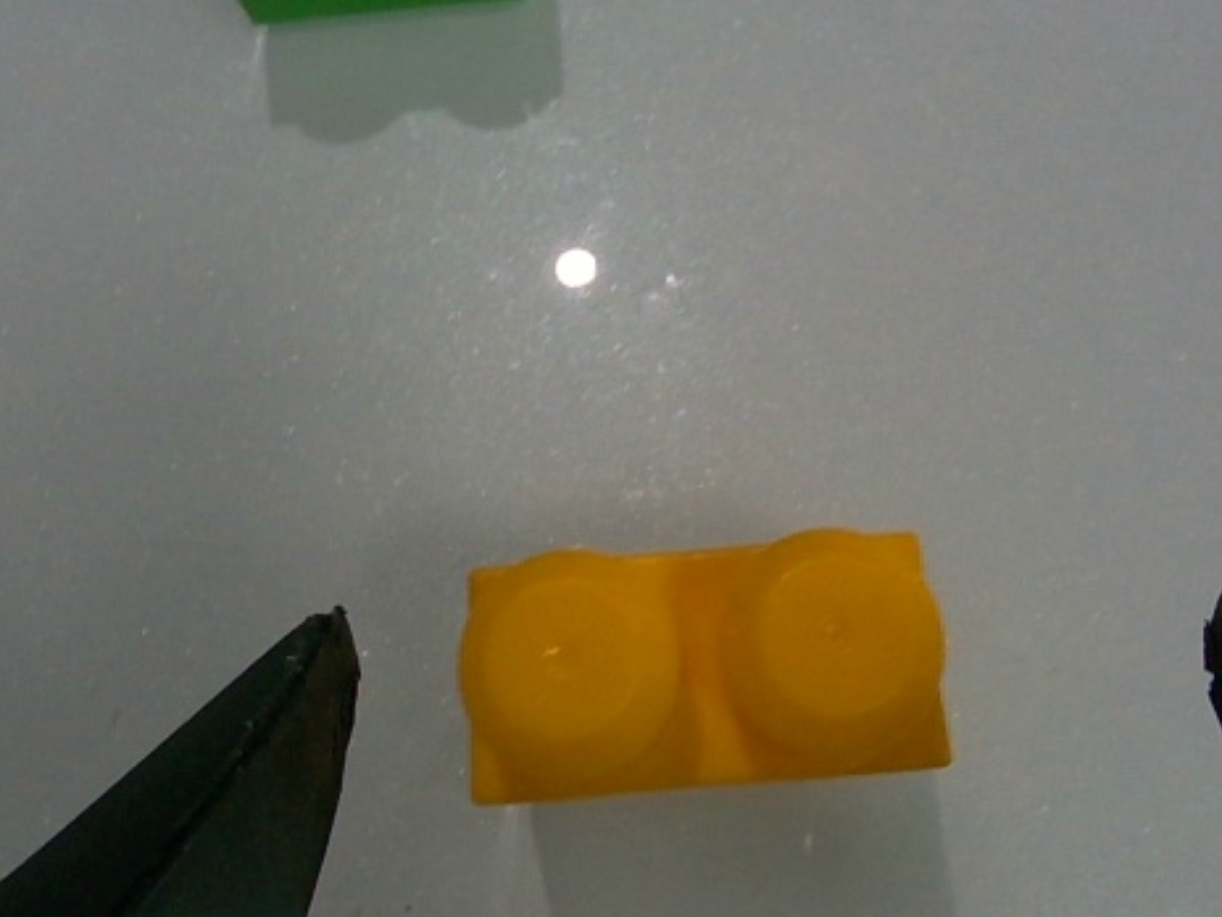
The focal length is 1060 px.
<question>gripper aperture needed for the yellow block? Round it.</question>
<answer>3 cm.</answer>
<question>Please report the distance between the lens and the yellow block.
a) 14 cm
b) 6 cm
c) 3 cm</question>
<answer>a</answer>
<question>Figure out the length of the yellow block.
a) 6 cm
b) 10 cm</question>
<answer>a</answer>
